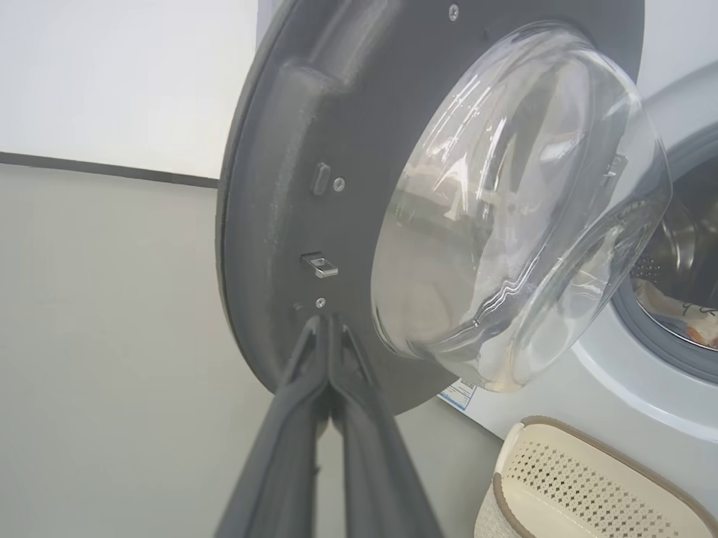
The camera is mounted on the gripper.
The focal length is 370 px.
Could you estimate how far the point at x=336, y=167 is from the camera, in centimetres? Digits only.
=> 17.1
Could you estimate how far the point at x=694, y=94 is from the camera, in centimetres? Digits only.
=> 38.1
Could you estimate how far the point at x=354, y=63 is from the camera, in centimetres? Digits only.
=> 15.5
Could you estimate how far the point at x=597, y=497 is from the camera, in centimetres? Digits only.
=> 55.0
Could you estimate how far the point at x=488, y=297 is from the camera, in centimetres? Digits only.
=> 22.9
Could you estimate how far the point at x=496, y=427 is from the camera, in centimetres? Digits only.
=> 64.9
